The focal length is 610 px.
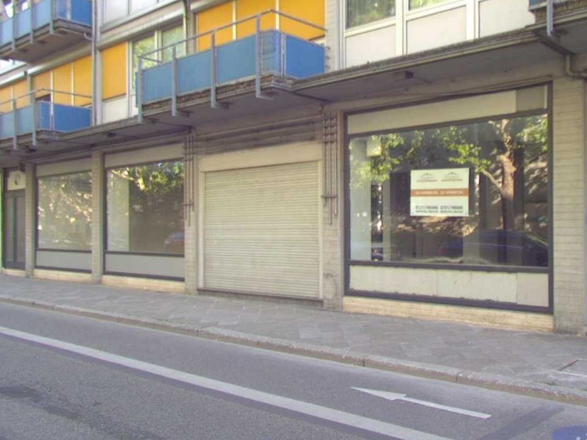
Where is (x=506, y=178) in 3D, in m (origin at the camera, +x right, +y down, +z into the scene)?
(5.74, -1.09, 16.22)

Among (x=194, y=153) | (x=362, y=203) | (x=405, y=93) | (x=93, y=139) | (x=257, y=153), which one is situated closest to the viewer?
(x=405, y=93)

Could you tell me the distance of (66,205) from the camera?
63.7 ft

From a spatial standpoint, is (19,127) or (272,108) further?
(19,127)

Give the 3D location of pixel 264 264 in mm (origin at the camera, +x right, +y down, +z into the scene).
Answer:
(-552, 831, 11778)

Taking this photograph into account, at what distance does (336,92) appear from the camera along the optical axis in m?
9.89

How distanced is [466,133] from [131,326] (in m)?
6.45

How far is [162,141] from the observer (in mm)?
13928

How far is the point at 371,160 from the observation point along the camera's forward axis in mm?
10947

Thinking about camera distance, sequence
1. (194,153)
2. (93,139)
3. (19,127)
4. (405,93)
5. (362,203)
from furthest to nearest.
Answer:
(19,127) > (93,139) > (194,153) > (362,203) > (405,93)

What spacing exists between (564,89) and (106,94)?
11.7 meters

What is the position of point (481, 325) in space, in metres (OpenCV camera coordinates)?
(2.69, 1.47, 8.62)

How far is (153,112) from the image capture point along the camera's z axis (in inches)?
464

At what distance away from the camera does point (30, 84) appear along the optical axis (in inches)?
740

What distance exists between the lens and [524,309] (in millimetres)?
8256

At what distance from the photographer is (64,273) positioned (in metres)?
17.3

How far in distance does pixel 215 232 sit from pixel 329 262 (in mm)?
3234

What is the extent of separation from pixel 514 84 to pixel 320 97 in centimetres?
326

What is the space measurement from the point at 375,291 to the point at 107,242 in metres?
8.68

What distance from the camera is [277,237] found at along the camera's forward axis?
11537 mm

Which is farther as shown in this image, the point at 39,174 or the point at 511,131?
the point at 39,174

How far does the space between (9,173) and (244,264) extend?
11.5 metres

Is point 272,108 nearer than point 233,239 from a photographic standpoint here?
Yes
